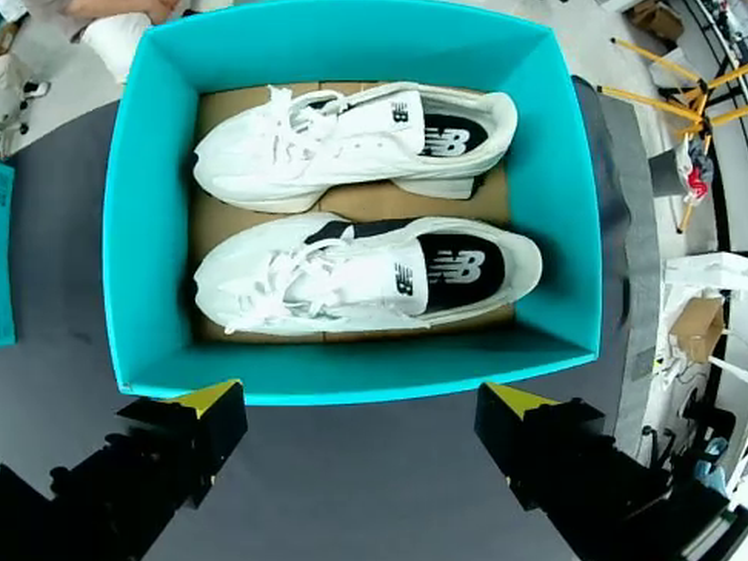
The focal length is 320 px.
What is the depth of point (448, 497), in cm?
33.8
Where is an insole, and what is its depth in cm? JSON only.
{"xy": [467, 267], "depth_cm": 27.7}
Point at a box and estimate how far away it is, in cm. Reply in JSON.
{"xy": [305, 39], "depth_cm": 23.5}
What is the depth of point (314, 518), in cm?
32.5
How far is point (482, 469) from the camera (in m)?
0.341
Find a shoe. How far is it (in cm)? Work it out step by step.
Position in the image: (313, 273)
Edges: (365, 222), (371, 330)
Size in the image = √((371 - 365)² + (330 - 222)²) = 108 px
True size ≈ 8.3 cm
Depth = focal length · true size / size in the image = 320 · 8.3 / 108 = 24.6 cm
